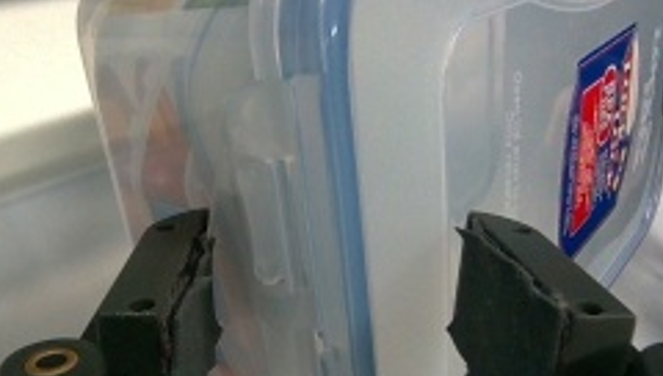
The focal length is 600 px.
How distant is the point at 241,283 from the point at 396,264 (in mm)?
28

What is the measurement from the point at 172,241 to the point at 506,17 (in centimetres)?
7.6

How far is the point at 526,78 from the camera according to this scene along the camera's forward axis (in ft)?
0.46

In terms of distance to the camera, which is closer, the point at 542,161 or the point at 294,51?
the point at 294,51

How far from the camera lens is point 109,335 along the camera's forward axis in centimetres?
7.3

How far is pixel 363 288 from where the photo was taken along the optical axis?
0.09m

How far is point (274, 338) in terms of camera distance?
0.10 m

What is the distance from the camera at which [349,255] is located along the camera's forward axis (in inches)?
3.58

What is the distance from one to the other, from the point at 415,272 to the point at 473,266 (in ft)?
0.04

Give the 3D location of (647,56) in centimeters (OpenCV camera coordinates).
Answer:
(10.2, -4.2, 20.7)

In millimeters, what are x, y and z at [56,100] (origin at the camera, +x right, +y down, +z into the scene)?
(-99, -31, 212)

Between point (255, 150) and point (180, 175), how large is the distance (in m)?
0.04

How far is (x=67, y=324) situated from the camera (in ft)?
0.58

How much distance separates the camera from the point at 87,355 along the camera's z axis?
0.07m

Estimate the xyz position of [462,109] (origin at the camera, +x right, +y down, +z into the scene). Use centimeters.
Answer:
(2.3, -1.4, 11.3)

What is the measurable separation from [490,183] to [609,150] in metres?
0.08

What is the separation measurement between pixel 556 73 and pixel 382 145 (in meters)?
0.08

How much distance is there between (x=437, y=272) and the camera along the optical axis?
0.12m

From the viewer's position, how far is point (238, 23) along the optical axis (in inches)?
3.68

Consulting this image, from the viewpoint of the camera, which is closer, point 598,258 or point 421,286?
point 421,286

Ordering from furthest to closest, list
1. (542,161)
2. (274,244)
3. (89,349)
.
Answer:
(542,161)
(274,244)
(89,349)

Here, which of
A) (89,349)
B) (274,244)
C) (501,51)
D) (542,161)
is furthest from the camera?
(542,161)
